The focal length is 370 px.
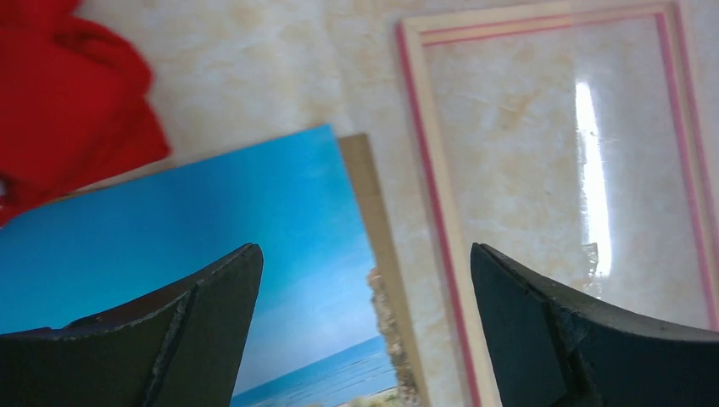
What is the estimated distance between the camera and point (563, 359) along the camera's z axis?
8.0 cm

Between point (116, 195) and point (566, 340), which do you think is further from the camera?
point (116, 195)

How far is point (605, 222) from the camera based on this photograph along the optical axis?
15.44 inches

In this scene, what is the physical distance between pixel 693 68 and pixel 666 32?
0.054 m

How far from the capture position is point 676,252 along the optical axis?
415mm

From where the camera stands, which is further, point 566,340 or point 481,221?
point 481,221

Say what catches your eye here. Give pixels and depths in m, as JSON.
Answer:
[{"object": "red cloth", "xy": [68, 93], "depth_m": 0.219}]

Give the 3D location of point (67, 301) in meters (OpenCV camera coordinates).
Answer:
(-0.228, 0.075, 0.277)

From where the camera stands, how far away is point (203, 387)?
0.316 feet

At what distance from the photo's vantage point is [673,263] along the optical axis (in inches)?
16.30

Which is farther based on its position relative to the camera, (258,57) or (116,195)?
(258,57)

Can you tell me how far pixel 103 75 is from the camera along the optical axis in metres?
0.230

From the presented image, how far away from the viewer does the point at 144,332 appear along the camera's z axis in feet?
0.229

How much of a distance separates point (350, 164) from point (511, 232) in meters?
0.177

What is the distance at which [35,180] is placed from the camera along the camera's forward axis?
222mm

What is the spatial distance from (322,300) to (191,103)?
0.198 m

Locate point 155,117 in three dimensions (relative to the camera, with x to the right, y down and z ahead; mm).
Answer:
(-166, -68, 286)

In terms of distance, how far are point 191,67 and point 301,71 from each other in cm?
8.9
